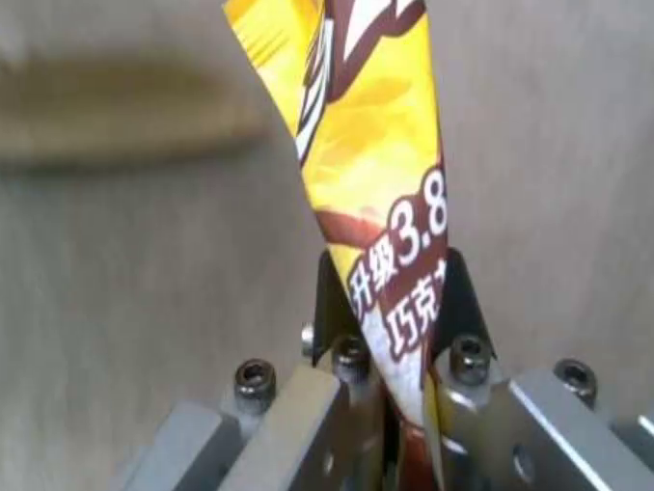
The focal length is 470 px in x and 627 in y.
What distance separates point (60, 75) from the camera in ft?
1.191

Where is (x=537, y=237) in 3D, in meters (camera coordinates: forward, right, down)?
(0.376, 0.171, -0.005)

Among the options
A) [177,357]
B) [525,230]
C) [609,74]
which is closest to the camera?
[177,357]

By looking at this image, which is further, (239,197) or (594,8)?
(594,8)

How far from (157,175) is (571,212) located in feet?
1.107

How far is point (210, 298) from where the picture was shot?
1.070ft

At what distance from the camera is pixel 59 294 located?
316 mm

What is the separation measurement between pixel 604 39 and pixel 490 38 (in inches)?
5.16

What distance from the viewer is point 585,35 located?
0.479 m

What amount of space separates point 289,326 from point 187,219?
0.098m

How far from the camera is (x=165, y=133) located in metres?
0.355

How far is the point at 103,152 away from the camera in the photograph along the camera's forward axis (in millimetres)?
349

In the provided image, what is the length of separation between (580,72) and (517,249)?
0.186 m

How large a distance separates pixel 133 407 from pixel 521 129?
356 mm

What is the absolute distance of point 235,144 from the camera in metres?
0.376

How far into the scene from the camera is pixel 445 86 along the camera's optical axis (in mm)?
429

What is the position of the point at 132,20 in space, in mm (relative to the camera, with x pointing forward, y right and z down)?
(416, -173, -150)

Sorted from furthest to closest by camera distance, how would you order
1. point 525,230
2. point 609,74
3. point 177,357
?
point 609,74
point 525,230
point 177,357

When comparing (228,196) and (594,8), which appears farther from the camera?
(594,8)

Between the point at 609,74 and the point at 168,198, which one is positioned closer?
the point at 168,198

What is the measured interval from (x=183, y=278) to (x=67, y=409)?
92 millimetres

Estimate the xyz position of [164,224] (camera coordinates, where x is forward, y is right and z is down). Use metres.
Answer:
(0.343, -0.119, -0.012)

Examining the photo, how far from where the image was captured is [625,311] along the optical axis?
360mm
